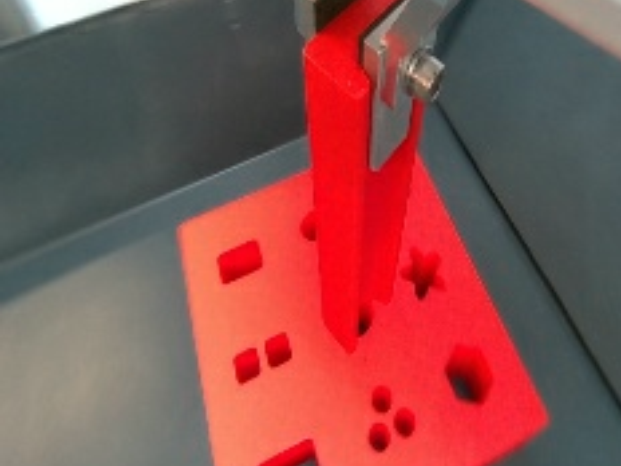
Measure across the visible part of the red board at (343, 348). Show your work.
Physical size ≈ 22.6 cm
Edges: (207, 414), (480, 283)
Apparent size = √((480 − 207)² + (414 − 283)²) = 303 px
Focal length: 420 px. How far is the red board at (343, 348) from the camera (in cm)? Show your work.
Depth = focal length × physical size / apparent size = 420 × 22.6 / 303 = 31.3 cm
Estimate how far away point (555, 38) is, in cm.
40.8
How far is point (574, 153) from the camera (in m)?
0.384
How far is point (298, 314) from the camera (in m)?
0.334
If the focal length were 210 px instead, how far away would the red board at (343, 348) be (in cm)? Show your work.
Depth = focal length × physical size / apparent size = 210 × 22.6 / 303 = 15.7 cm
